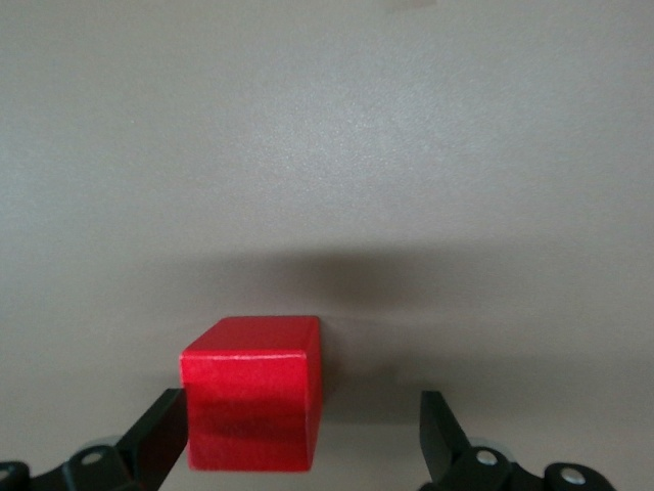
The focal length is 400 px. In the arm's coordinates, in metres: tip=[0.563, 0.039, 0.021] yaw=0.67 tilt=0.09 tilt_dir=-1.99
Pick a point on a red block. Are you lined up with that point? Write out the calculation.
Red block: at (254, 395)
Where the gripper would land: (305, 399)
Offset right in the picture ≈ -0.015 m
Offset up in the picture ≈ 0.012 m
Picture right, in the arm's axes = (cos(yaw), sin(yaw)) = (cos(0.67), sin(0.67)) = (0.784, 0.621)
Picture up, in the arm's axes = (-sin(yaw), cos(yaw)) = (-0.621, 0.784)
Move = offset right × picture right + offset up × picture up = -0.015 × (0.784, 0.621) + 0.012 × (-0.621, 0.784) = (-0.019, 0.000) m
Target = tip + move = (0.563, 0.039) + (-0.019, 0.000) = (0.544, 0.039) m
Length of the move = √((-0.019)² + 0.000²) = 0.019 m
Lined up (within 0.02 m)? 0.019 < 0.02, so yes
